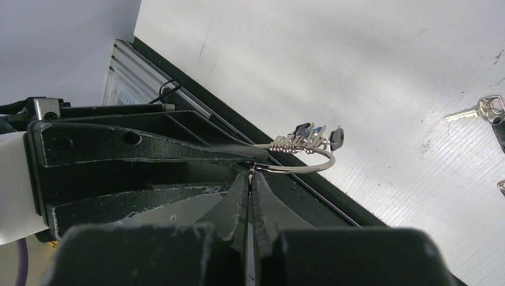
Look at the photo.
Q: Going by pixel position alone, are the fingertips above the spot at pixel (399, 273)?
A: yes
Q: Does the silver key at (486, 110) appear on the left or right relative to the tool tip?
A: right
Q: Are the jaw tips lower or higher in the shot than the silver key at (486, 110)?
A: lower
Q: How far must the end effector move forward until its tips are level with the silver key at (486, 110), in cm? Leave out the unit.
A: 12.7
